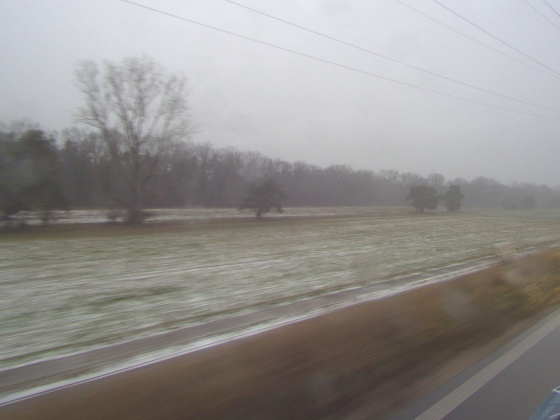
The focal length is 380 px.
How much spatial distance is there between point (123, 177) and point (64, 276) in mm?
35190

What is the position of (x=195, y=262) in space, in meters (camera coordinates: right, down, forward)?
(-6.01, 3.60, 26.58)

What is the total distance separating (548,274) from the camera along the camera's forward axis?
824 centimetres

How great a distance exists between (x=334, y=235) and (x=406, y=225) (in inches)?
1058

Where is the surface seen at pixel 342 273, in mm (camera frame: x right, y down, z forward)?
(3973, 3893, 24442)

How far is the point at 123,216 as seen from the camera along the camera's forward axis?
53113 millimetres

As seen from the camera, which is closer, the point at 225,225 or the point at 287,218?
the point at 225,225

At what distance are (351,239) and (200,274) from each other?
84.1 feet

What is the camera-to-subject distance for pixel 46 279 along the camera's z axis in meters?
20.0

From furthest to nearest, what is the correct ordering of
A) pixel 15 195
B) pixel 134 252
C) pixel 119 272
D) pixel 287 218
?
pixel 287 218
pixel 15 195
pixel 134 252
pixel 119 272

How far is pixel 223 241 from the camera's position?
39.9 metres

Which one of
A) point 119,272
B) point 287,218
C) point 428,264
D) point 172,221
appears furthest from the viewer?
point 287,218

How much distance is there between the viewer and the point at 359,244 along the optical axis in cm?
4010

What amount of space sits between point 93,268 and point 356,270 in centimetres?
1713

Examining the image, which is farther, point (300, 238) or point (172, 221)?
point (172, 221)

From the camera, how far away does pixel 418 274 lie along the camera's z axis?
23628mm

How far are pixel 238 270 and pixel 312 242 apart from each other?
17317mm

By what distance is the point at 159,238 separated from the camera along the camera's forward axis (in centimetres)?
4042

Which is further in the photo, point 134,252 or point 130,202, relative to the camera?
point 130,202

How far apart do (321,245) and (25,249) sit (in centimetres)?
2674

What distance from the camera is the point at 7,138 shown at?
137 feet

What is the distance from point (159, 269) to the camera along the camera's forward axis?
23712 mm

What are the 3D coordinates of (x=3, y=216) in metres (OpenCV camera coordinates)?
(-32.49, 0.71, 42.89)
